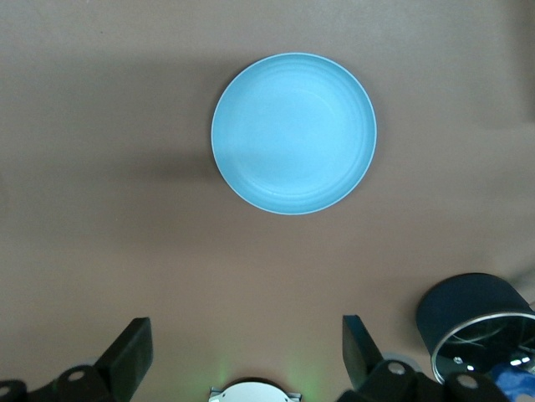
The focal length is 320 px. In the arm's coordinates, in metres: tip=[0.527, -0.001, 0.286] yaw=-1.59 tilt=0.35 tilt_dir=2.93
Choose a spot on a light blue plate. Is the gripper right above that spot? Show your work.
Light blue plate: at (294, 129)
Spot straight below the gripper: (273, 152)
Error right in the image ≈ 0.026 m
Error up in the image ≈ 0.030 m
Image right, in the arm's axes = (cos(yaw), sin(yaw)) = (cos(-1.59), sin(-1.59)) = (-0.019, -1.000)
Image up, in the arm's axes = (-sin(yaw), cos(yaw)) = (1.000, -0.019)
Move = error right × image right + error up × image up = 0.026 × (-0.019, -1.000) + 0.030 × (1.000, -0.019) = (0.030, -0.027) m
Goal = tip + move = (0.527, -0.001) + (0.030, -0.027) = (0.557, -0.028) m
Distance to move = √(0.030² + (-0.027)²) = 0.040 m
Lined up (within 0.02 m)? 0.040 ≥ 0.02, so no
